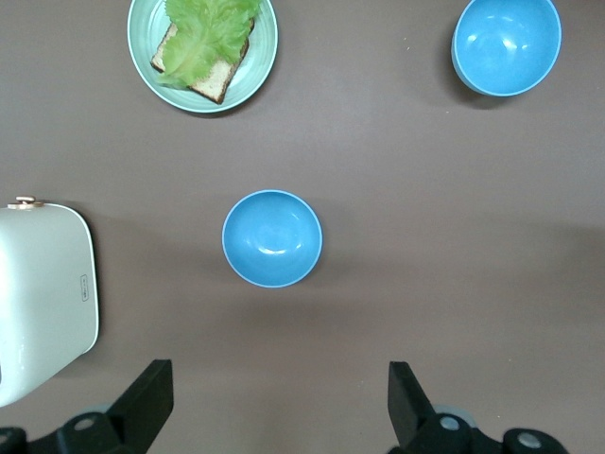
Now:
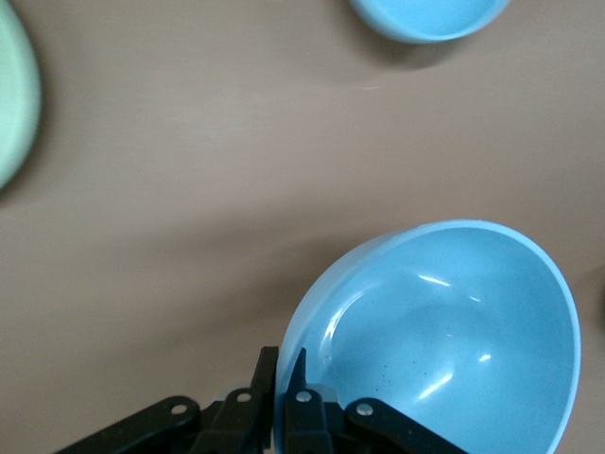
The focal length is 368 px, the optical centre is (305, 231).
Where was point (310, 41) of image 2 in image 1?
[420, 74]
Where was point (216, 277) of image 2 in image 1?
[322, 191]
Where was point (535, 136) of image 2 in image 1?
[544, 170]
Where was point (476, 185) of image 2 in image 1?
[495, 189]
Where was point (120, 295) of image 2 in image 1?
[267, 182]
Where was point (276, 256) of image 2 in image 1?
[359, 190]
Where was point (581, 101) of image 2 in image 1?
[582, 158]
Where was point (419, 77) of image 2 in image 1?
[478, 112]
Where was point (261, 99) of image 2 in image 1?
[381, 98]
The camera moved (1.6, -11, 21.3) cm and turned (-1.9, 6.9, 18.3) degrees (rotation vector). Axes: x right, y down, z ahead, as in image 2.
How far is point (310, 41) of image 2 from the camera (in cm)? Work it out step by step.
Match in image 1: (420, 74)
Lens distortion: small
Corrected for the turn = (420, 74) rotated by (1.9, -6.9, -18.3) degrees = (319, 42)
Disparity in x = 319 − 310 = 9 px, too small to triangulate
Depth ≈ 29.7 cm
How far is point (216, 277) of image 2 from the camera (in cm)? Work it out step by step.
Match in image 1: (322, 191)
Lens distortion: small
Corrected for the turn = (322, 191) rotated by (1.9, -6.9, -18.3) degrees = (263, 182)
Disparity in y = 182 − 277 = -95 px
Pixels from centre = 182 − 231 = -49 px
Depth = (focal length × move down − pixels from centre × move ahead) ÷ disparity = (368 × (-11) − (-49) × 21.3) ÷ (-95) = (-4048 − (-1043.7)) ÷ (-95) = -3004.3 ÷ (-95) = 31.6 cm
